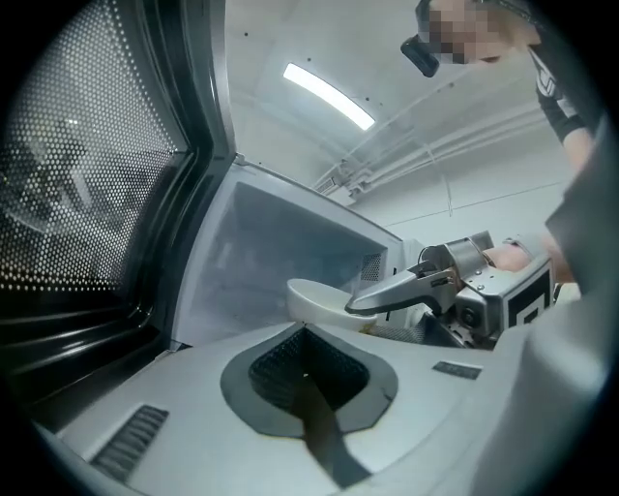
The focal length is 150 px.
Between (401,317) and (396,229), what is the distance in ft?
7.536

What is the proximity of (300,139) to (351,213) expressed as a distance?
3.045 meters

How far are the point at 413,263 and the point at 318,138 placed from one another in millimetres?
2965

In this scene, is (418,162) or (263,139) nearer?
(418,162)

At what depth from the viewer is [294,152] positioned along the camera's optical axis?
2.795m

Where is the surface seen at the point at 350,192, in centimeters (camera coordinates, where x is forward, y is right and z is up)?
(284.7, 83.3, 118.0)

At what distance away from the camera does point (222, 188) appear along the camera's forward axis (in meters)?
0.155

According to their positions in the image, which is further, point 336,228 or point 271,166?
point 271,166

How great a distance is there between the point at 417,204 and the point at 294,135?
2.511 meters

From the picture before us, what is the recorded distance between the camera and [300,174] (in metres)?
3.401

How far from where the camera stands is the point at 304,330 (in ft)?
0.309

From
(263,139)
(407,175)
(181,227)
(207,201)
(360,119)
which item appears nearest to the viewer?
(181,227)

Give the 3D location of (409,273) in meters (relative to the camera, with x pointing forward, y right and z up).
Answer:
(0.123, 0.094, -0.023)

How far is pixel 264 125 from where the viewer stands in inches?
88.53

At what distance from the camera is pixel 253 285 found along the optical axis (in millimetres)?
411

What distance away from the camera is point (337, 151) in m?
2.519

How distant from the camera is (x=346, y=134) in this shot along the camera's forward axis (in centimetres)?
213.0
